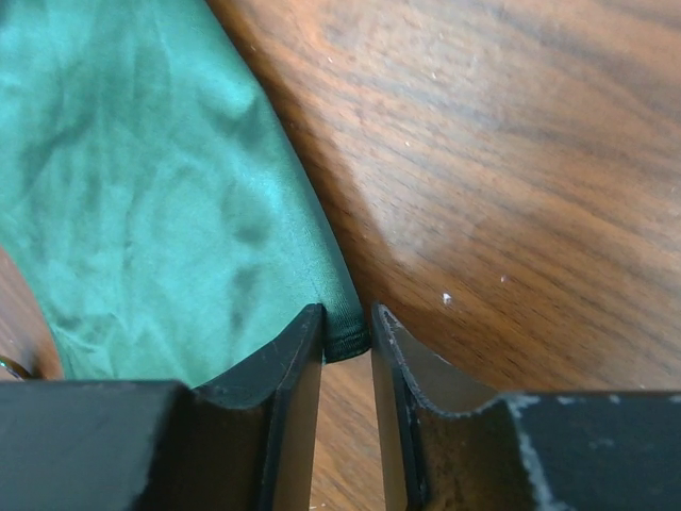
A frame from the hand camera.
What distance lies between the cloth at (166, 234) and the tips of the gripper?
The gap is 4.3 inches.
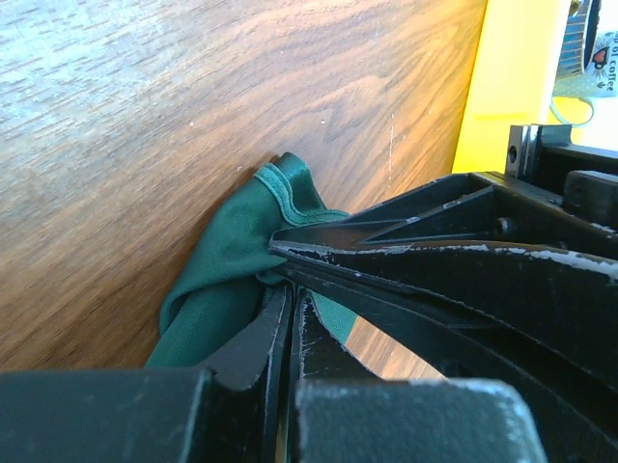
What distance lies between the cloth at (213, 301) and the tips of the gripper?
The gap is 1.2 inches.
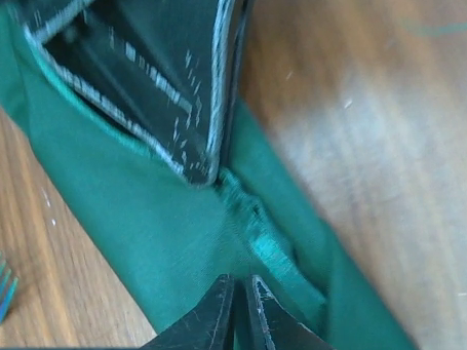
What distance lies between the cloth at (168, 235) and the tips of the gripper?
The gap is 1.5 inches.
